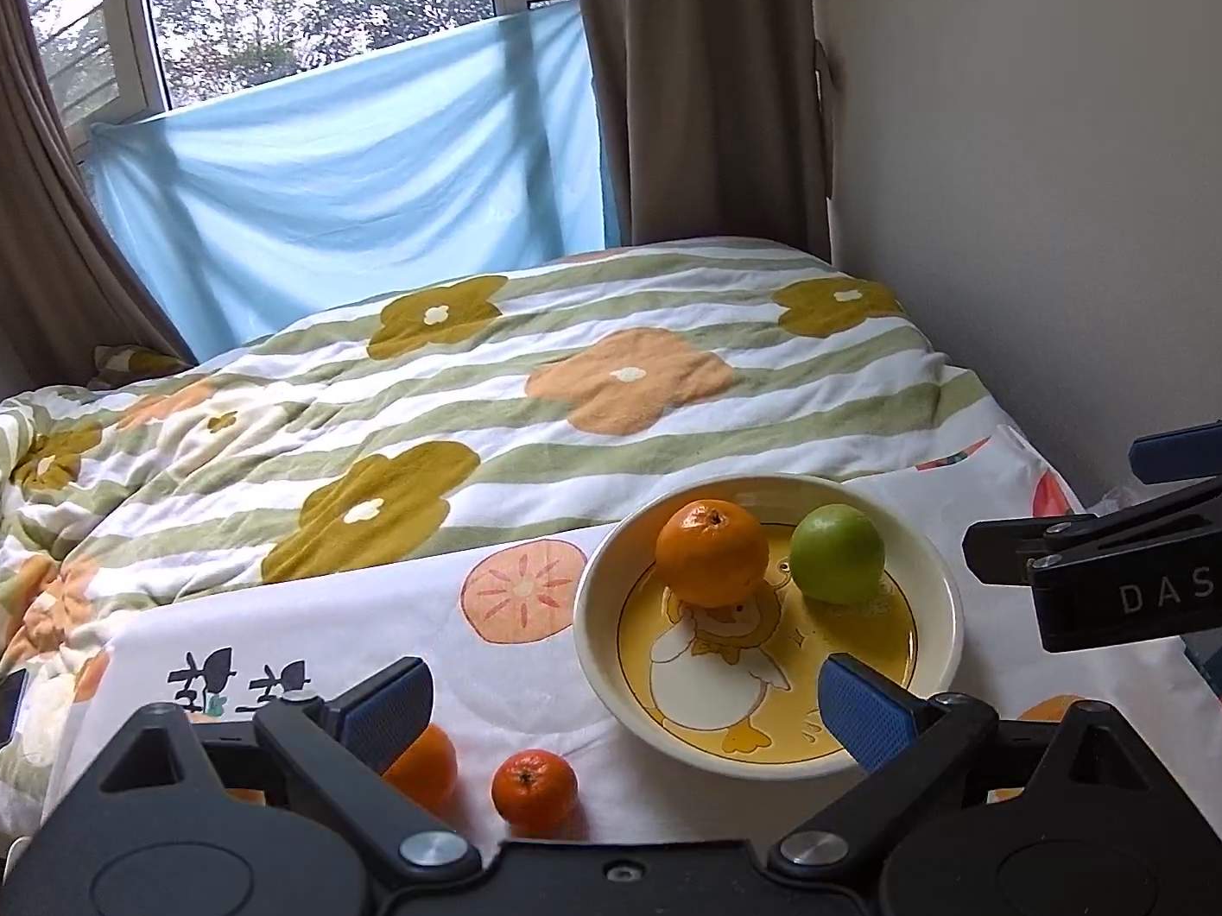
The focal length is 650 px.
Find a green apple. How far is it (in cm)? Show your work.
Pixel: (834, 547)
Endpoints: (833, 603), (840, 504)
Apparent span = √((840 − 833)² + (603 − 504)²) = 99 px
True span ≈ 5.3 cm
Distance = focal length × true span / apparent span = 650 × 5.3 / 99 = 34.8 cm
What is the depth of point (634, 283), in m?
1.127
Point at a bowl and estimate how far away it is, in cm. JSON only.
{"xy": [719, 692], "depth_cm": 31.3}
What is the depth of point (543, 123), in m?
1.333
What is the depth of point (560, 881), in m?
0.058
